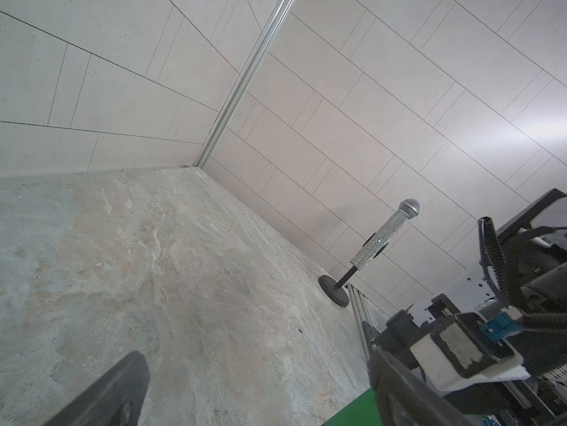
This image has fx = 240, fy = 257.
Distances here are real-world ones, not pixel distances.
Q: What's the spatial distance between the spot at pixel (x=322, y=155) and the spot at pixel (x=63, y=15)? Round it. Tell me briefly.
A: About 68 centimetres.
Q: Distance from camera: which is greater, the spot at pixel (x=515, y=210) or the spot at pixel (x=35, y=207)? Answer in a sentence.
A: I think the spot at pixel (x=515, y=210).
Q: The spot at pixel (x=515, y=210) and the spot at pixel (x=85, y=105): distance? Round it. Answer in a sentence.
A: That's roughly 114 centimetres.
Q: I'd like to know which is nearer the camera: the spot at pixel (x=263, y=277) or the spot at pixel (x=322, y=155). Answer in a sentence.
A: I'd say the spot at pixel (x=263, y=277).
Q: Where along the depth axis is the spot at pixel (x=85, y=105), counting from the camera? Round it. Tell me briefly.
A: Around 37 centimetres.
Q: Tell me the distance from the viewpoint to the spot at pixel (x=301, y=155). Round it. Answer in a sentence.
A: The depth is 83 centimetres.
